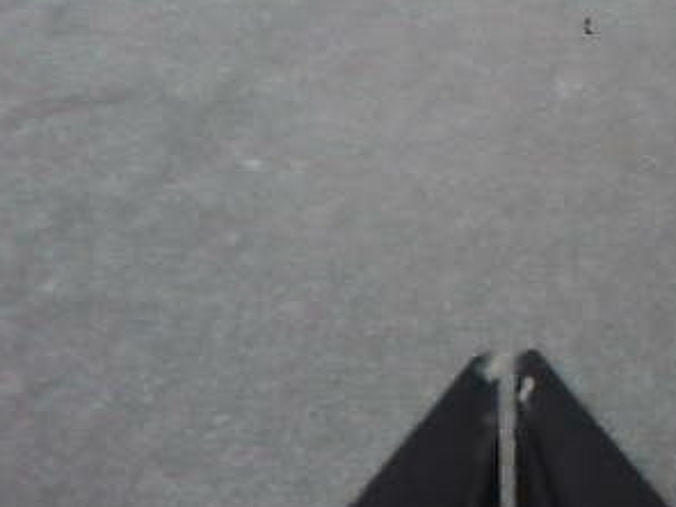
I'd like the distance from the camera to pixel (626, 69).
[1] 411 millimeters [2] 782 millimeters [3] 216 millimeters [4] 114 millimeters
[1]
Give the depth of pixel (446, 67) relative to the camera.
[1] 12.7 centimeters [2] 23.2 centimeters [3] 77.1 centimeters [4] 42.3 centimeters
[4]
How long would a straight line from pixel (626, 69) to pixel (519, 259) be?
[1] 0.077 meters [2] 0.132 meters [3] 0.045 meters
[2]
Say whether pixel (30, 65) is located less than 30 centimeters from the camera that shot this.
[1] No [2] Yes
[1]
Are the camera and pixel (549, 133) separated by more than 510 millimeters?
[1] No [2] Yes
[1]
